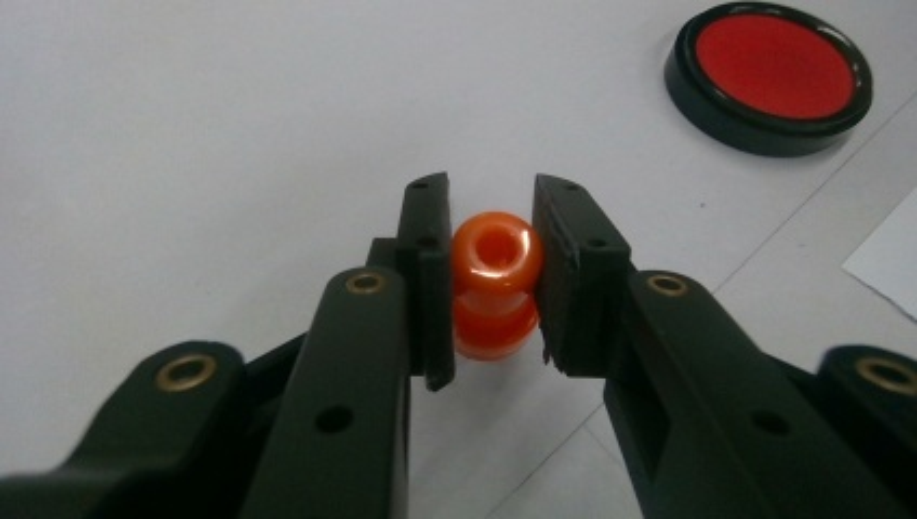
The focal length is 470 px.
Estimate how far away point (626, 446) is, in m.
0.078
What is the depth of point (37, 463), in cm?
11.0
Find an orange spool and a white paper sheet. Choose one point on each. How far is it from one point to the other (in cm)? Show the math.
Orange spool: at (498, 254), depth ≈ 10.5 cm
White paper sheet: at (881, 264), depth ≈ 14.4 cm
Difference across the image ≈ 12.2 cm
Depth difference = 14.4 - 10.5 = 3.9 cm
Straight-line distance = sqrt(difference across the image^2 + depth difference^2) = sqrt(12.2^2 + 3.9^2) = 12.8 cm
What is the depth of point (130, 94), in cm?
16.6
